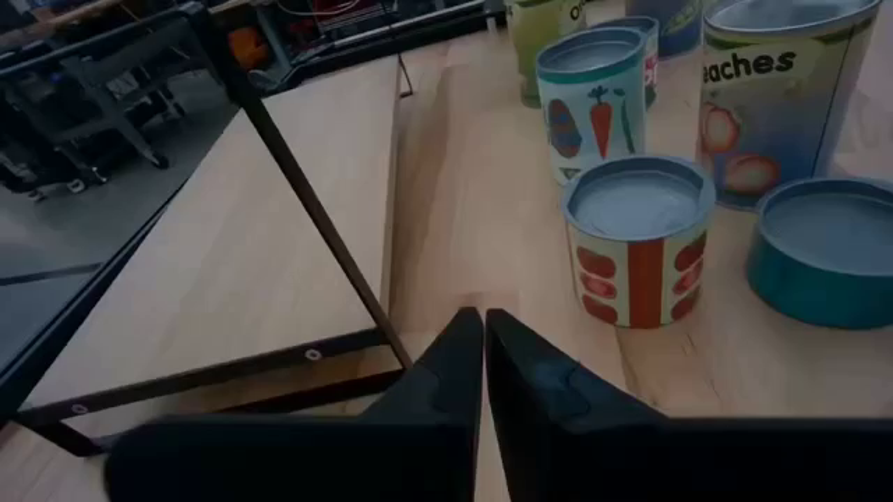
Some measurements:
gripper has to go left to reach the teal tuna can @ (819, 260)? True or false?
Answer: false
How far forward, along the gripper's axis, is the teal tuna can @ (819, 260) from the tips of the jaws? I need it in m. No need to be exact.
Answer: 0.08 m
